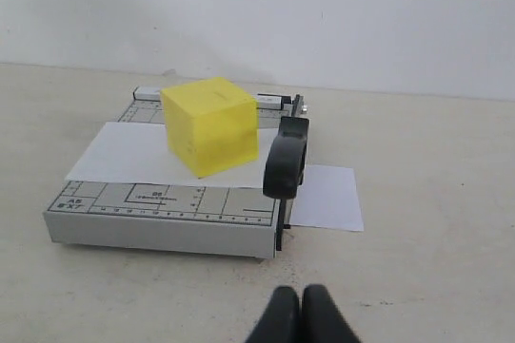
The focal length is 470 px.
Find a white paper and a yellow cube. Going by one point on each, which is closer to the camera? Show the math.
White paper: pixel (326, 203), depth ≈ 44.5 cm
Yellow cube: pixel (210, 114), depth ≈ 37.5 cm
Depths: 37.5 < 44.5
Closer to the camera: yellow cube
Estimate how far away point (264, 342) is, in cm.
8.8
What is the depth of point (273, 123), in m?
0.490
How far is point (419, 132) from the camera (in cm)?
57.2
